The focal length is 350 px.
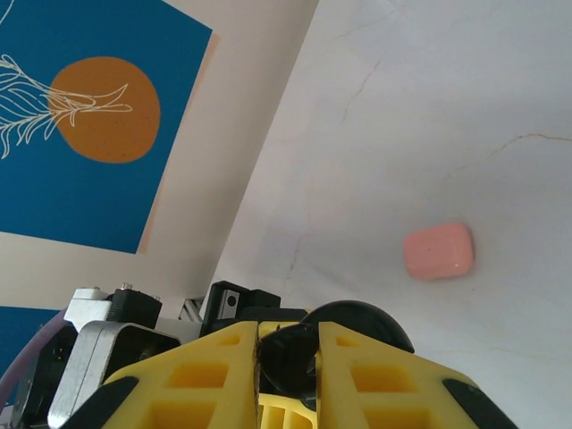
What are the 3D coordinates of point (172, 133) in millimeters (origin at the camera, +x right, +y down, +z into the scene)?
(-190, -138, 598)

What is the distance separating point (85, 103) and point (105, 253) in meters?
0.247

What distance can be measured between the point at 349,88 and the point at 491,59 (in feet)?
0.591

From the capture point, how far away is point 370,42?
0.454m

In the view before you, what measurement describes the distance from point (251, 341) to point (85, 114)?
563mm

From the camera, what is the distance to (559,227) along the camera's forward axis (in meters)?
0.246

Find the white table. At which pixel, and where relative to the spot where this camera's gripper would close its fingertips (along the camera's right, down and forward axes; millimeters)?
(465,108), offset (167, -132, 231)

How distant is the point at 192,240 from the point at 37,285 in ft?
0.850

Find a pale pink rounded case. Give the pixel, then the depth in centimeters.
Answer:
(439,251), 29.1 centimeters

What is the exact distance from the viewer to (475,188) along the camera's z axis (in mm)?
299

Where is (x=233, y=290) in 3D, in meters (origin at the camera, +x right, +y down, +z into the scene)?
(-0.030, 0.045, 0.209)

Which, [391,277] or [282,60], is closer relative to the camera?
[391,277]

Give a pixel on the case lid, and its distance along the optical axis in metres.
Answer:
(366, 322), 0.119 metres

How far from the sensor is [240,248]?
587 millimetres

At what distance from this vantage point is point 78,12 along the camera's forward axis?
484 mm

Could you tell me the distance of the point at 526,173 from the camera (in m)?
0.270

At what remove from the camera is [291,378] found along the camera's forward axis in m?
0.090

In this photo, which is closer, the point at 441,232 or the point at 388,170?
the point at 441,232

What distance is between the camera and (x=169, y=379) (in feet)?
0.210

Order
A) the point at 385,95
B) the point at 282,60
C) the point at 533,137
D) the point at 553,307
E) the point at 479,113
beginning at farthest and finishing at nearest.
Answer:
the point at 282,60 → the point at 385,95 → the point at 479,113 → the point at 533,137 → the point at 553,307
